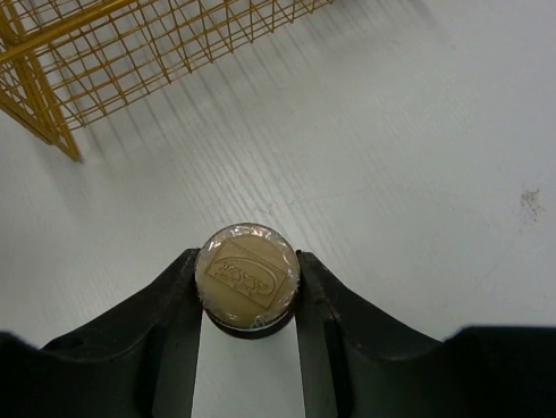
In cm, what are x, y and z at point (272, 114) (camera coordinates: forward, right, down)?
(28.7, -0.3, -6.1)

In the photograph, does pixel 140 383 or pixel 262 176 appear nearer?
pixel 140 383

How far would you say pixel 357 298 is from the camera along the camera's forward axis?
0.332 feet

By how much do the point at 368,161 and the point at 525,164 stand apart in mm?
98

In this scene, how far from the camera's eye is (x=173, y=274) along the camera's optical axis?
0.12m

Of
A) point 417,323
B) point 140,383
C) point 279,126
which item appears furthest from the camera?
point 279,126

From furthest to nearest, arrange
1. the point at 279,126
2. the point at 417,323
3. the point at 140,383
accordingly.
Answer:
the point at 279,126 > the point at 417,323 > the point at 140,383

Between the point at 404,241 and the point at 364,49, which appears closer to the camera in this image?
the point at 404,241

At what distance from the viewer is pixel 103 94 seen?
284 millimetres

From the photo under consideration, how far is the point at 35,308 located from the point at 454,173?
26.6 cm

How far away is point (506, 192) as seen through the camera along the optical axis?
0.28 meters

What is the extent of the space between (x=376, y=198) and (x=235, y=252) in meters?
0.18

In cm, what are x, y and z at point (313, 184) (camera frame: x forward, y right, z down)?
(27.8, 2.2, -1.5)

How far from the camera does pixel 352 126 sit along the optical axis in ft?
0.94

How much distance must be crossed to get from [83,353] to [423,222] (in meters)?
0.24

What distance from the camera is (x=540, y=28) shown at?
0.31 m

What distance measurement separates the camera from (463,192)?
281 millimetres

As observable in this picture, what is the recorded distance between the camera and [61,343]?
70 mm

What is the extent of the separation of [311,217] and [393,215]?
0.05 metres

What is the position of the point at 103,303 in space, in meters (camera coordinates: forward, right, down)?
(0.258, -0.103, 0.056)

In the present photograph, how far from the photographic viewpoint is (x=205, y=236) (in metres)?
0.27

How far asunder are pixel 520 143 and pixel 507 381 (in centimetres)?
29.5

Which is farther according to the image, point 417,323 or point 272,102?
point 272,102
